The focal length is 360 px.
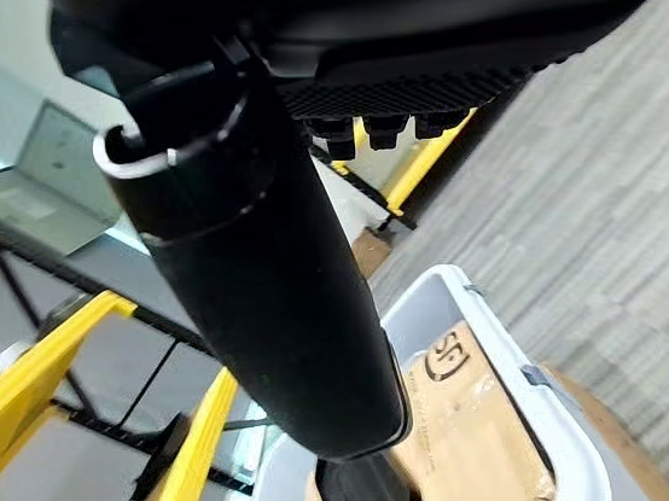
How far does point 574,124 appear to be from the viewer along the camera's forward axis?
1324 millimetres

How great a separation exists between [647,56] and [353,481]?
158.3cm

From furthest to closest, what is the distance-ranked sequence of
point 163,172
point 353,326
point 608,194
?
point 608,194
point 353,326
point 163,172

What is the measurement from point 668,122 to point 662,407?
0.79 m

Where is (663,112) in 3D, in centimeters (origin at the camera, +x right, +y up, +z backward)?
(93.3, 39.1, -98.0)

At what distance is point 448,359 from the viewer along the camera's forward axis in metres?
0.52

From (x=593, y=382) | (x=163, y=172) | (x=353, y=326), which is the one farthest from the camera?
(x=593, y=382)

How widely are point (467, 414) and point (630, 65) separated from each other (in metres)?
1.47

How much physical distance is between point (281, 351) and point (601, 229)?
1.14 metres

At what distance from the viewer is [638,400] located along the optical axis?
2.115 ft

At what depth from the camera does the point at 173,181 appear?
49 millimetres

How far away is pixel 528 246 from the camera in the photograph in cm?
115.7

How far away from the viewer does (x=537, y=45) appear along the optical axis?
4.7 centimetres

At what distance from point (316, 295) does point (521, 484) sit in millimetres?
387

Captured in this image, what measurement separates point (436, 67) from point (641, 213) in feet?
3.61

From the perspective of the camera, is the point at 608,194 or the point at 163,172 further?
the point at 608,194

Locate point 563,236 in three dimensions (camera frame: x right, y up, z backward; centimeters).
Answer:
(68.2, 4.4, -105.0)

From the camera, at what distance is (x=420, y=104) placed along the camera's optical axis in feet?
0.21

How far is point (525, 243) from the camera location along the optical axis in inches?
46.48

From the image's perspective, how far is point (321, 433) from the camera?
3.19 inches

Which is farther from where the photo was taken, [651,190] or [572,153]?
[572,153]

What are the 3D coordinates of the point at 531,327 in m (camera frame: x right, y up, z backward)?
(0.534, -0.208, -0.957)

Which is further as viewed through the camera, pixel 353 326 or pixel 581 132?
pixel 581 132
